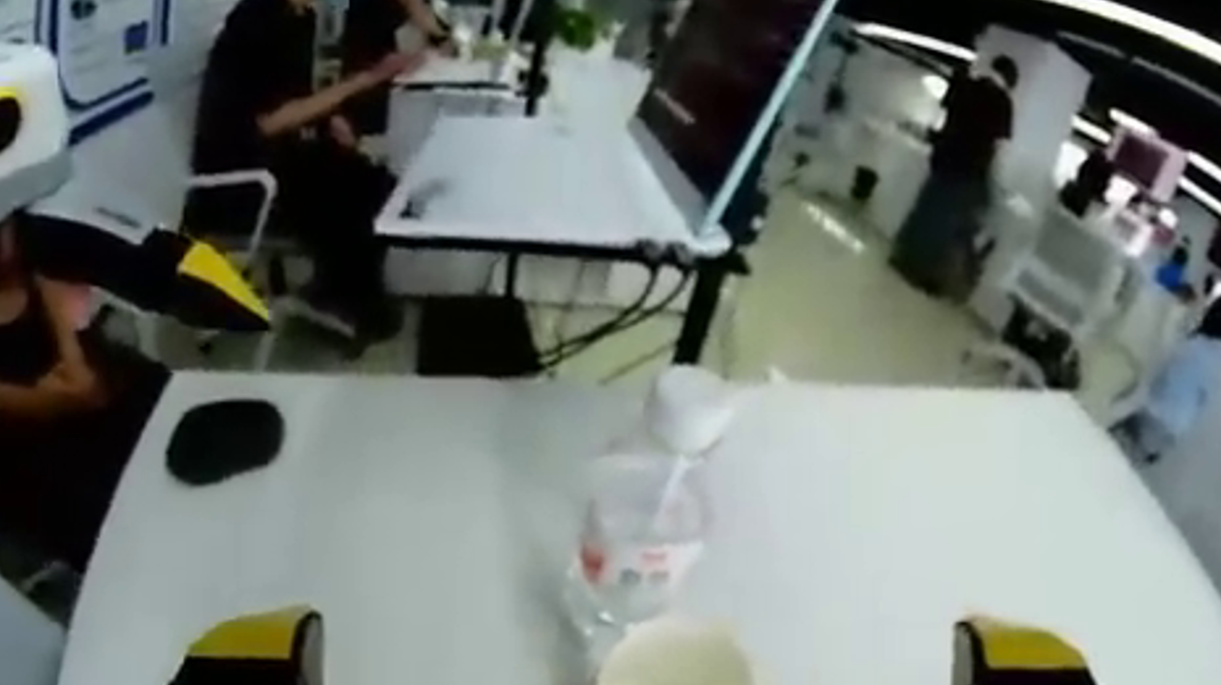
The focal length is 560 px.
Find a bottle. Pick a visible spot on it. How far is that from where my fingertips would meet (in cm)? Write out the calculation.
Where the fingertips would meet: pixel (677, 606), depth ≈ 12.8 cm
Bottle: pixel (647, 499), depth ≈ 22.4 cm
Forward = object depth − fingertip depth = 22.4 − 12.8 = 9.6 cm
Right of the fingertips ≈ -0.5 cm
Down from the fingertips ≈ -0.6 cm
Total distance = √(forward² + right² + down²) = √(9.6² + (-0.5)² + (-0.6)²) = 9.6 cm
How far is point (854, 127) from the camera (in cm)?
405.4
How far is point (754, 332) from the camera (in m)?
2.246
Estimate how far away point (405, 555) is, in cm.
31.4
